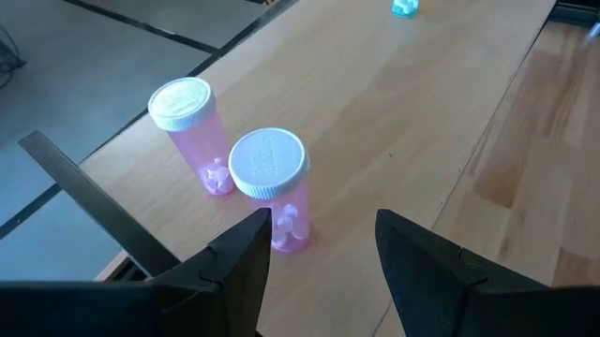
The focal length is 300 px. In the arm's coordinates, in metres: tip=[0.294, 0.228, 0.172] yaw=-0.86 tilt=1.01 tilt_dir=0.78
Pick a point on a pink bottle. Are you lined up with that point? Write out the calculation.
Pink bottle: pixel (182, 104)
Where the gripper would land if lowered straight down: (333, 265)
Gap right in the image ≈ -0.056 m
Gap up in the image ≈ 0.043 m
Image right, in the arm's axes = (cos(yaw), sin(yaw)) = (cos(-0.86), sin(-0.86)) = (0.652, -0.758)
Image up, in the arm's axes = (-sin(yaw), cos(yaw)) = (0.758, 0.652)
Move = gap right * image right + gap up * image up = -0.056 * (0.652, -0.758) + 0.043 * (0.758, 0.652) = (-0.004, 0.070) m
New position = tip + move = (0.294, 0.228) + (-0.004, 0.070) = (0.290, 0.298) m
Length of the move = sqrt((-0.004)^2 + 0.070^2) = 0.070 m
Lined up (within 0.02 m)? 0.070 >= 0.02, so no
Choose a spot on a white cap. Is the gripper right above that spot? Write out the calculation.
White cap: pixel (269, 162)
Where the gripper would land if lowered straight down: (333, 265)
Gap right in the image ≈ -0.019 m
Gap up in the image ≈ 0.012 m
Image right, in the arm's axes = (cos(yaw), sin(yaw)) = (cos(-0.86), sin(-0.86)) = (0.652, -0.758)
Image up, in the arm's axes = (-sin(yaw), cos(yaw)) = (0.758, 0.652)
Move = gap right * image right + gap up * image up = -0.019 * (0.652, -0.758) + 0.012 * (0.758, 0.652) = (-0.003, 0.022) m
New position = tip + move = (0.294, 0.228) + (-0.003, 0.022) = (0.291, 0.250) m
Length of the move = sqrt((-0.003)^2 + 0.022^2) = 0.022 m
Lined up (within 0.02 m)? 0.022 >= 0.02, so no
